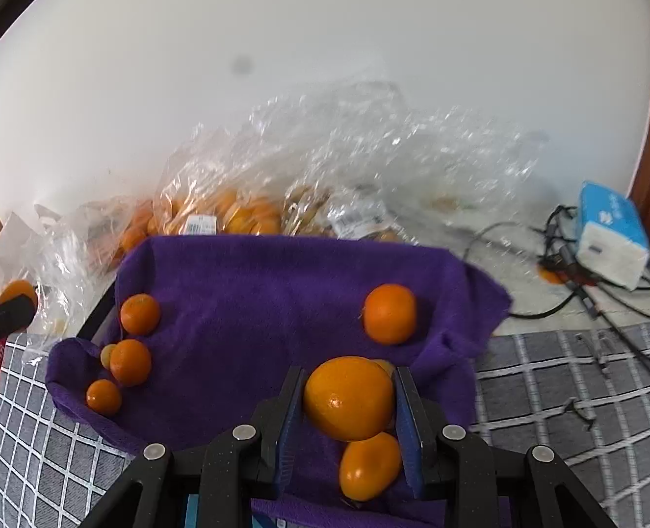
Point <247, 255> — depth? 27.9 centimetres
From where this photo was taken, how far away is point <389, 396>? 9.6 centimetres
What's the camera depth reading for point <315, 169>? 31.9 centimetres
How far does point <274, 162> lie from the point of view of this shot? 32.9 centimetres
